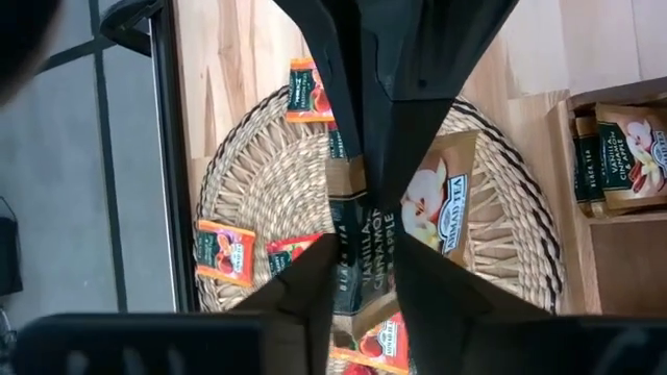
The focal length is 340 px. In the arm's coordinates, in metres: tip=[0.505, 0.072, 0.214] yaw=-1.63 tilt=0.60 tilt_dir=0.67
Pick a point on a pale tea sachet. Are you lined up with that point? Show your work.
Pale tea sachet: pixel (417, 223)
Where the gripper would land if lowered vertically: (366, 249)
Offset right in the picture: about 0.014 m
Offset up in the picture: about 0.009 m
Picture right, in the arm's axes = (cos(yaw), sin(yaw)) = (cos(-1.63), sin(-1.63)) = (-0.059, -0.998)
Picture up, in the arm's axes = (-sin(yaw), cos(yaw)) = (0.998, -0.059)
Move = offset right * picture right + offset up * picture up = 0.014 * (-0.059, -0.998) + 0.009 * (0.998, -0.059) = (0.008, -0.015) m
Goal = tip + move = (0.505, 0.072) + (0.008, -0.015) = (0.513, 0.057) m
Length of the move = sqrt(0.008^2 + (-0.015)^2) = 0.017 m
Lined up (within 0.02 m)? 0.017 < 0.02, so yes
